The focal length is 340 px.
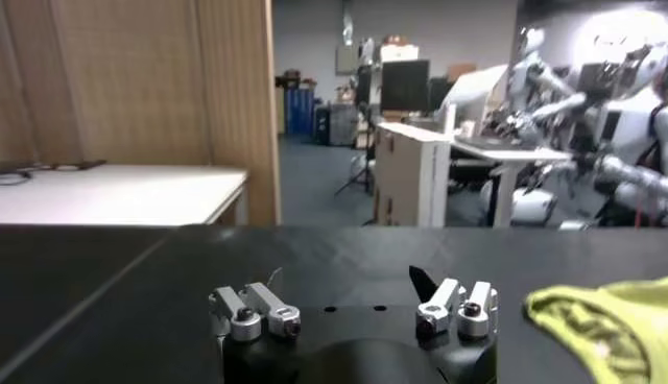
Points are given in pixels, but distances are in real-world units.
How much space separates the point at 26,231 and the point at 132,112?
830 mm

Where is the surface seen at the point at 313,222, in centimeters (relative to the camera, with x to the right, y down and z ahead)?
(-17.5, 24.4, 286.3)

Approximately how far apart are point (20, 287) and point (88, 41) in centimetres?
115.4

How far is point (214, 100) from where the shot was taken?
134.2 centimetres

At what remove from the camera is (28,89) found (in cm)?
154.1

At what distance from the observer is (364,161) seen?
409.3 cm

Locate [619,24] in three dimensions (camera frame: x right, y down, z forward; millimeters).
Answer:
(4850, -2872, 5784)

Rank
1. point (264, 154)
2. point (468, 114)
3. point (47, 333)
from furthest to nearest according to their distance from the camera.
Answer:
point (468, 114) > point (264, 154) > point (47, 333)

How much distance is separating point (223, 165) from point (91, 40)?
2.157 ft

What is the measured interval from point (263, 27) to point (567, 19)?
23.091ft

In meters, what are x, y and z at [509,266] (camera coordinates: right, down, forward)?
(0.282, 0.117, 0.548)

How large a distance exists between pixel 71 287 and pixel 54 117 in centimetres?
141.6

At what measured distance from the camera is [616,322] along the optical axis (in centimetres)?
38.5

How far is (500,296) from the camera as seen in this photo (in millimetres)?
467

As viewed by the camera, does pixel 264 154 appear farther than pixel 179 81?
No

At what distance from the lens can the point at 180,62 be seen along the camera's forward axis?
1334mm

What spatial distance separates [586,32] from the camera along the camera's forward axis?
6008 mm

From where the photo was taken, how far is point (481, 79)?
2523 millimetres

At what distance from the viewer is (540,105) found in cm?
275.8

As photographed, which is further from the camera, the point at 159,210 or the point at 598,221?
the point at 598,221

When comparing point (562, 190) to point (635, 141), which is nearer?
point (635, 141)

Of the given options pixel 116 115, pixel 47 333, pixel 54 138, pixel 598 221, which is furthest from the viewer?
pixel 598 221

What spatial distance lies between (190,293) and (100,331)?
107 mm
